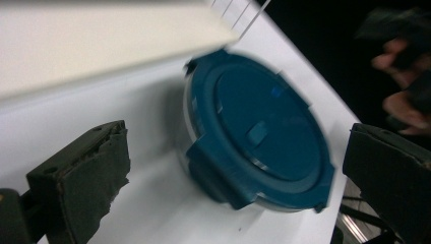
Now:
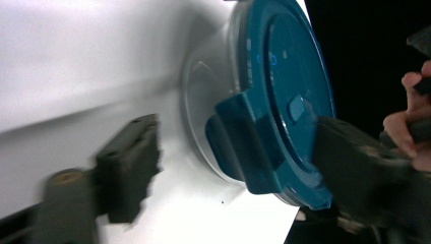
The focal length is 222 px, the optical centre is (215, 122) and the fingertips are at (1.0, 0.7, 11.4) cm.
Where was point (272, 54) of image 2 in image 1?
[222, 104]
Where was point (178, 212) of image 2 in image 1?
out of view
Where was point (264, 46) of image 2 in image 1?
[214, 100]
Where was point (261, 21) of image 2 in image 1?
[207, 85]
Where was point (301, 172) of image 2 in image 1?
[280, 183]
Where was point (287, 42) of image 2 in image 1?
[237, 89]
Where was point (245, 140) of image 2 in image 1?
[213, 170]
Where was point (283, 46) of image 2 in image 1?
[233, 94]
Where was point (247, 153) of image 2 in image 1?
[218, 179]
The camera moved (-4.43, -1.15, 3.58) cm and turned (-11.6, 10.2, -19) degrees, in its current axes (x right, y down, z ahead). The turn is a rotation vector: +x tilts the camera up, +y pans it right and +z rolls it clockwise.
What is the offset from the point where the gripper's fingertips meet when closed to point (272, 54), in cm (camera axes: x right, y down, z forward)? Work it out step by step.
In image 1: (222, 104)
Lens distortion: small
Corrected for the turn = (222, 104) rotated by (11.6, -10.2, 19) degrees = (196, 55)
Parallax in x = 196 - 272 = -76 px
Pixels from centre = 196 - 215 = -19 px
Depth = (focal length * move right - pixels from centre * move ahead) / parallax = (222 * (-4.43) - (-19) * 3.58) / (-76) = (-983.46 - (-68.02)) / (-76) = -915.44 / (-76) = 12.0 cm
Right of the camera = (x - centre x) * depth / focal length = (272 - 215) * 12.0 / 222 = 3.1 cm
Down from the camera = (y - centre y) * depth / focal length = (54 - 122) * 12.0 / 222 = -3.7 cm
From the fingertips = (right, down, depth) - fingertips = (3.1, -3.7, 12.0) - (1.0, 0.7, 11.4) = (2.1, -4.4, 0.6) cm
Between the fingers? no
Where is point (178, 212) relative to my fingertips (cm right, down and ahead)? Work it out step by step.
In image 1: out of view, so can't triangulate
Estimated depth: about 13.7 cm
Right of the camera = (x - centre x) * depth / focal length = (178 - 215) * 13.7 / 222 = -2.3 cm
Down from the camera = (y - centre y) * depth / focal length = (212 - 122) * 13.7 / 222 = 5.6 cm
From the fingertips = (right, down, depth) - fingertips = (-2.3, 5.6, 13.7) - (1.0, 0.7, 11.4) = (-3.3, 4.9, 2.3) cm
Between the fingers? no
